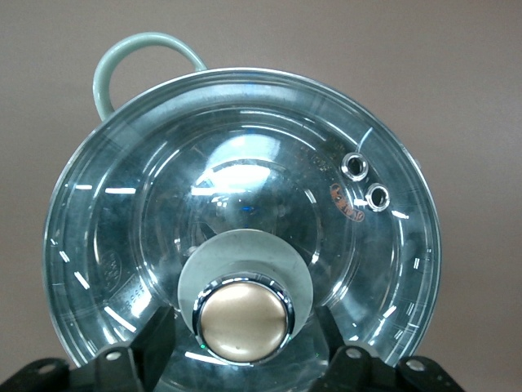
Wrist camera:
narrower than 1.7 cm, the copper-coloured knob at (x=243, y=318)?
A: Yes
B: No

B

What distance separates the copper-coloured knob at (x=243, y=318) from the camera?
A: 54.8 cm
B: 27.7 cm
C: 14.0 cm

C

